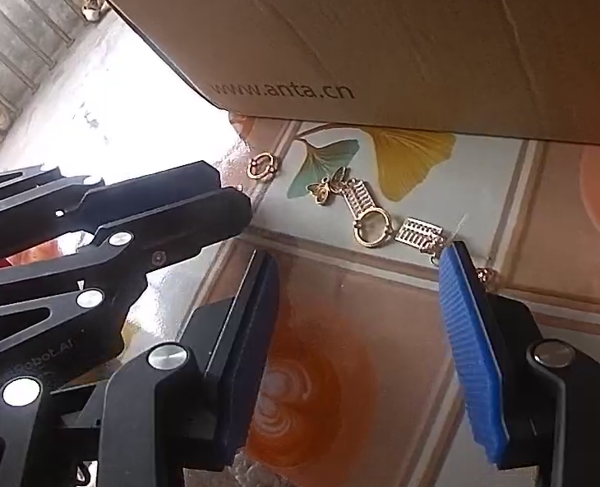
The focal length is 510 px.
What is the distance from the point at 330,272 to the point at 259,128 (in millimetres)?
84

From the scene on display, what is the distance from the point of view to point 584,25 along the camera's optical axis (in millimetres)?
87

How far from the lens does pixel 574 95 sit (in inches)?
4.34

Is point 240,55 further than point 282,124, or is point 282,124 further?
point 282,124

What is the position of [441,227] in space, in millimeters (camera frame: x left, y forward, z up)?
(-41, 144, 4)

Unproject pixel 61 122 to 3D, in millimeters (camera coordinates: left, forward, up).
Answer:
(901, 1704, 407)

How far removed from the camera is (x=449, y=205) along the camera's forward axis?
0.478ft

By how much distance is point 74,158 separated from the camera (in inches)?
11.82

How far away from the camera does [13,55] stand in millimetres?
2024

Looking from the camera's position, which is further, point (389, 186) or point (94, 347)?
point (389, 186)

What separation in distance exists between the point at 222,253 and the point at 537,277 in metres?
0.11

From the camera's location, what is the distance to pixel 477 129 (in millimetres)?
147

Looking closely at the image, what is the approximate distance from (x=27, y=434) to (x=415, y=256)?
112mm

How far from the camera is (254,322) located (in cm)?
10.2

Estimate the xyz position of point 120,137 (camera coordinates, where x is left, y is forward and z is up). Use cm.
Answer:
(10.6, 27.9, 5.8)

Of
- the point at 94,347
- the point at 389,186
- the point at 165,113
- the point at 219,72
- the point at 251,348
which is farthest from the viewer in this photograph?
the point at 165,113

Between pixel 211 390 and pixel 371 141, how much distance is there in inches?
4.55

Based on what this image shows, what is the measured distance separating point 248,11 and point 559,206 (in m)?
0.11

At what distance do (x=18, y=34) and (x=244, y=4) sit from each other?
246.8cm

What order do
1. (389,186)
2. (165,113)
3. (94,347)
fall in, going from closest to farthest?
(94,347) < (389,186) < (165,113)

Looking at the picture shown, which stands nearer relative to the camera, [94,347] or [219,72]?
[94,347]

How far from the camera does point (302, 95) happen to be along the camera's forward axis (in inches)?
6.98

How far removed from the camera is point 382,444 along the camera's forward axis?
0.12 metres
